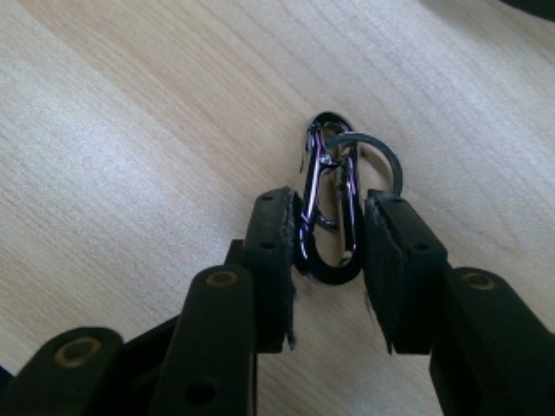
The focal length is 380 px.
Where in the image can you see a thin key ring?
(382, 160)

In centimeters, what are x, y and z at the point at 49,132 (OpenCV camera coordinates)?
(-6.9, -2.3, 11.7)

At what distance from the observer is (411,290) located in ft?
0.232

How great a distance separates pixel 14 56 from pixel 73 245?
0.194ft

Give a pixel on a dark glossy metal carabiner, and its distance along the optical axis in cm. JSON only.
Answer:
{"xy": [330, 212], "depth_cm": 9.8}

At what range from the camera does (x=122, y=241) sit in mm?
118

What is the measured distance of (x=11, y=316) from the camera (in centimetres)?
12.1

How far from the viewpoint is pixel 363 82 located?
11.1 centimetres

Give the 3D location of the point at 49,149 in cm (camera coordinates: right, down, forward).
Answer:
(-6.9, -1.8, 11.8)

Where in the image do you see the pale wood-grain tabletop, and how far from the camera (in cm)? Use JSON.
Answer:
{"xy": [106, 130], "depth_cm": 11.6}

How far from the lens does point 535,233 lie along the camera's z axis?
0.112 metres

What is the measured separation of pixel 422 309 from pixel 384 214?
0.022m

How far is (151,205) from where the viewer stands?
11.7 cm

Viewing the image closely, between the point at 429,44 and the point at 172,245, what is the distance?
98 millimetres

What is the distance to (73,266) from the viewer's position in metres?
0.119

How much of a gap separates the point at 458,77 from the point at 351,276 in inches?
2.73

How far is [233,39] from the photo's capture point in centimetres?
11.3
